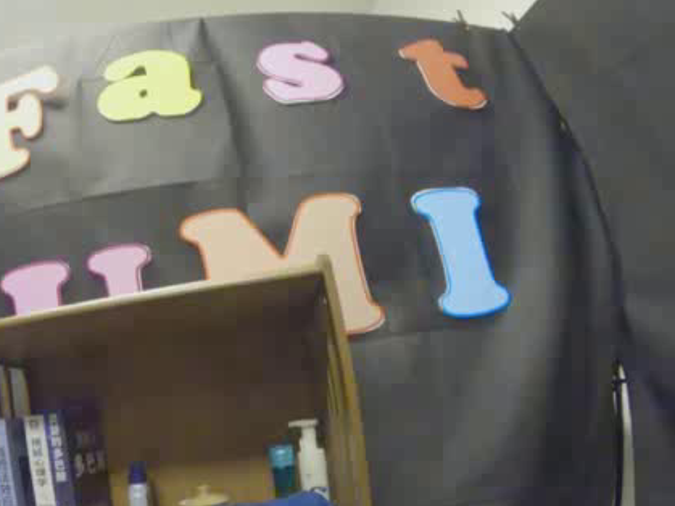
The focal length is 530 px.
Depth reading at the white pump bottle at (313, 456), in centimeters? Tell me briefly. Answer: The camera is 76.1 cm from the white pump bottle at (313, 456).
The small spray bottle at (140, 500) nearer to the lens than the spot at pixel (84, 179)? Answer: Yes
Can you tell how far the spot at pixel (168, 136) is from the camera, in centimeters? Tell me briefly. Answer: Maybe 110.6 cm.
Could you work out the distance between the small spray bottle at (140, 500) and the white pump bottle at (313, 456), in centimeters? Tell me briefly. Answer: About 28.6 cm apart.
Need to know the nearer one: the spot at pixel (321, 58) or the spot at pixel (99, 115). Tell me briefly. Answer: The spot at pixel (99, 115), by the look of it.
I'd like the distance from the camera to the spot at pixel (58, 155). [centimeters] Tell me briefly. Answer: Estimated at 104.6 cm.
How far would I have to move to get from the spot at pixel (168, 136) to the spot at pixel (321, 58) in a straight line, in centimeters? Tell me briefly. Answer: It's about 47.0 cm.
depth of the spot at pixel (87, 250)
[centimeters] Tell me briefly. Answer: Estimated at 97.0 cm.
